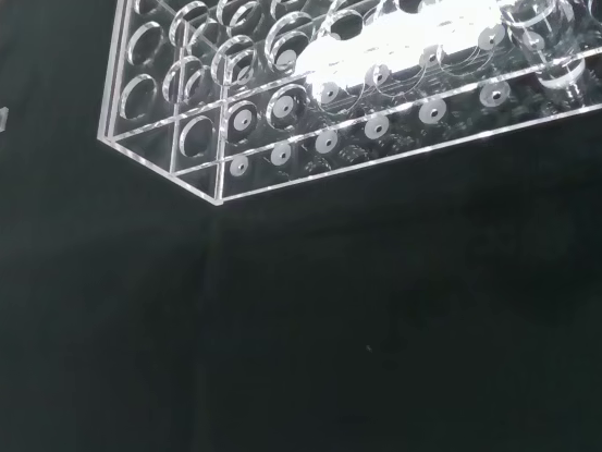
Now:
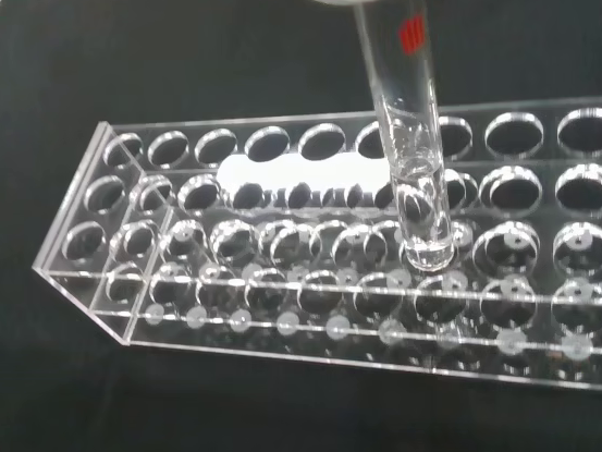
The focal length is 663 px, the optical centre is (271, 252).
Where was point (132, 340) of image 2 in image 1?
[224, 197]
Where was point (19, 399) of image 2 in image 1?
[137, 284]
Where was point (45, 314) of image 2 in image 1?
[138, 201]
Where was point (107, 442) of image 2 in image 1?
[227, 297]
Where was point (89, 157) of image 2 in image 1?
[119, 12]
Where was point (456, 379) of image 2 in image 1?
[578, 117]
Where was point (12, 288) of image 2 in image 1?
[102, 187]
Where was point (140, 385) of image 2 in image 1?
[244, 235]
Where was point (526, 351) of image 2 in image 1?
out of view
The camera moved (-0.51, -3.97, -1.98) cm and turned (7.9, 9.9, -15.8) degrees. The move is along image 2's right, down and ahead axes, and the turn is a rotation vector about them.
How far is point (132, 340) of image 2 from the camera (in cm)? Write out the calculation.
Same point in image 1: (224, 197)
Lens distortion: small
Without the rotation = (224, 197) rotated by (-7.9, -9.9, 15.8) degrees = (113, 260)
Shift in y = 260 − 340 = -80 px
Pixels from centre = 260 − 252 = 8 px
Depth = (focal length × move down − pixels from centre × move ahead) ÷ shift = (663 × (-3.97) − 8 × (-1.98)) ÷ (-80) = (-2632.11 − (-15.84)) ÷ (-80) = -2616.27 ÷ (-80) = 32.7 cm
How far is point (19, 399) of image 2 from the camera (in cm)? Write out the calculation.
Same point in image 1: (137, 284)
Lens distortion: small
Without the rotation = (137, 284) rotated by (-7.9, -9.9, 15.8) degrees = (-6, 323)
Shift in y = 323 − 399 = -76 px
Pixels from centre = 323 − 252 = 71 px
Depth = (focal length × move down − pixels from centre × move ahead) ÷ shift = (663 × (-3.97) − 71 × (-1.98)) ÷ (-76) = (-2632.11 − (-140.58)) ÷ (-76) = -2491.53 ÷ (-76) = 32.8 cm
